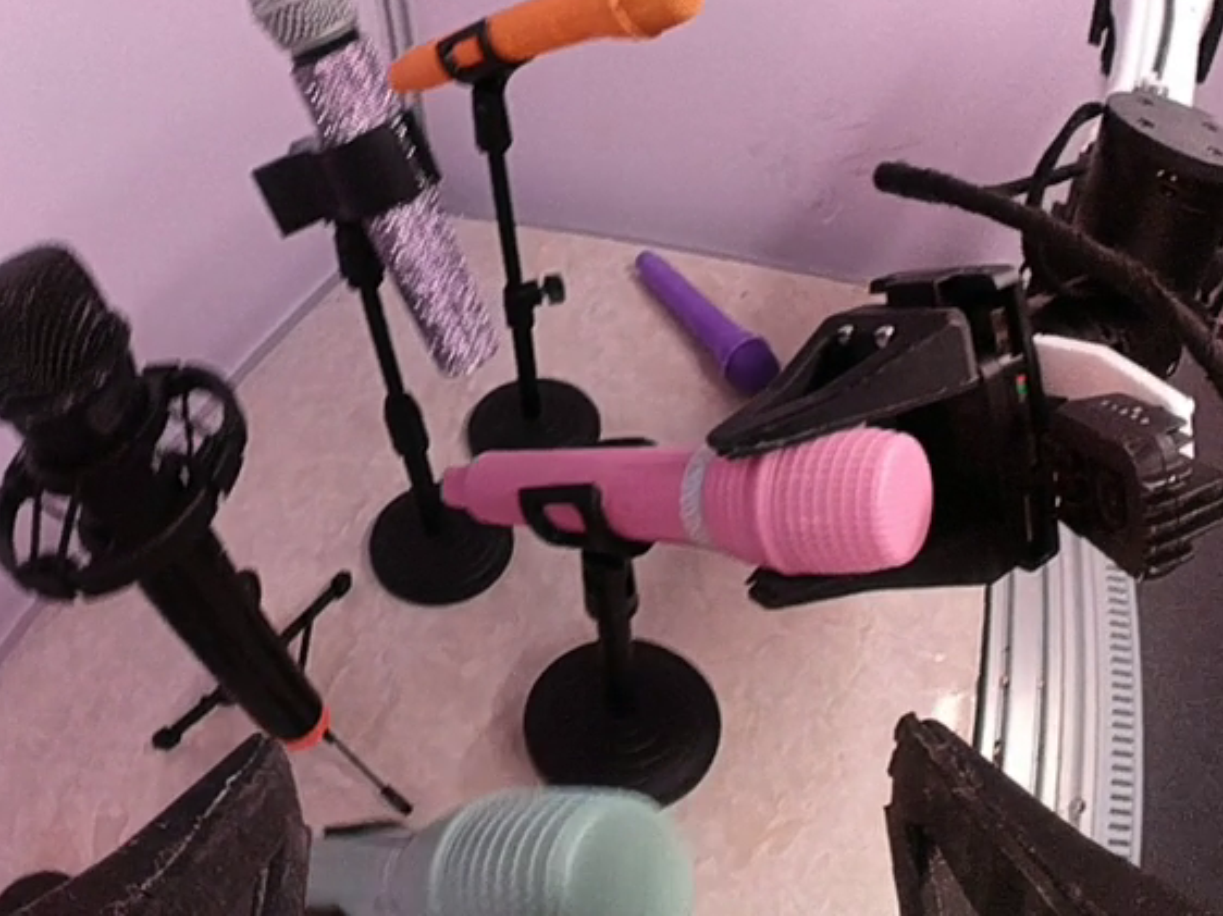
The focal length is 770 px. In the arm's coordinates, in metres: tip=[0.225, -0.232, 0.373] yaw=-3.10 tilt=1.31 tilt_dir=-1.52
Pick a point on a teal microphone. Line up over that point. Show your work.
Teal microphone: at (527, 851)
Going straight down, the gripper lands at: (607, 858)
Error right in the image ≈ -0.014 m
Error up in the image ≈ 0.002 m
Image right, in the arm's axes = (cos(yaw), sin(yaw)) = (cos(-3.10), sin(-3.10)) = (-0.999, -0.042)
Image up, in the arm's axes = (-sin(yaw), cos(yaw)) = (0.042, -0.999)
Move = error right × image right + error up × image up = -0.014 × (-0.999, -0.042) + 0.002 × (0.042, -0.999) = (0.014, -0.001) m
New position = tip + move = (0.225, -0.232) + (0.014, -0.001) = (0.239, -0.233) m
Length of the move = √(0.014² + (-0.001)²) = 0.014 m
Lined up already (within 0.02 m)? 0.014 < 0.02, so yes
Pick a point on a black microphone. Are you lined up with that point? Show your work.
Black microphone: at (116, 442)
Going straight down, the gripper lands at: (607, 858)
Error right in the image ≈ -0.136 m
Error up in the image ≈ 0.101 m
Image right, in the arm's axes = (cos(yaw), sin(yaw)) = (cos(-3.10), sin(-3.10)) = (-0.999, -0.042)
Image up, in the arm's axes = (-sin(yaw), cos(yaw)) = (0.042, -0.999)
Move = error right × image right + error up × image up = -0.136 × (-0.999, -0.042) + 0.101 × (0.042, -0.999) = (0.140, -0.095) m
New position = tip + move = (0.225, -0.232) + (0.140, -0.095) = (0.365, -0.327) m
Length of the move = √(0.140² + (-0.095)²) = 0.169 m
Lined up (within 0.02 m)? 0.169 ≥ 0.02, so no
